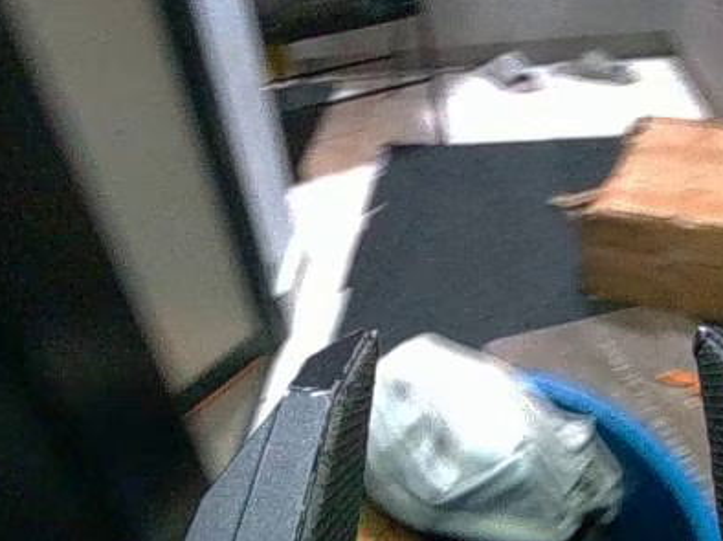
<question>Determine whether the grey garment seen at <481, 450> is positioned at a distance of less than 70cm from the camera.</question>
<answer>Yes.</answer>
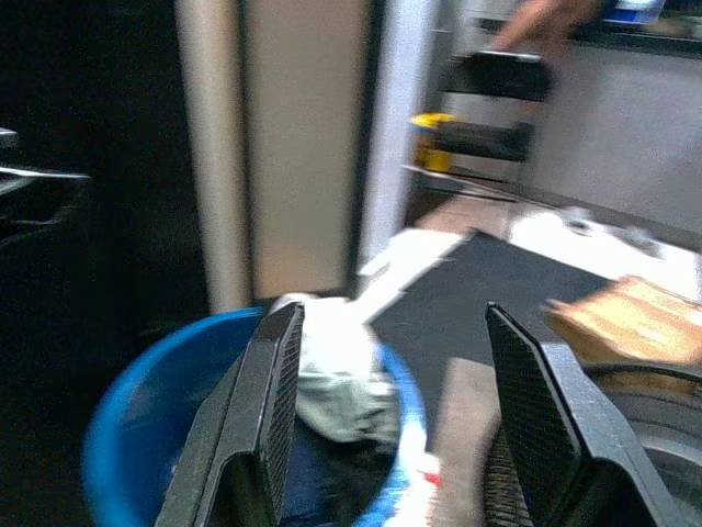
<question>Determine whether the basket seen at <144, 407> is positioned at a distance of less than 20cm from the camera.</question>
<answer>No.</answer>
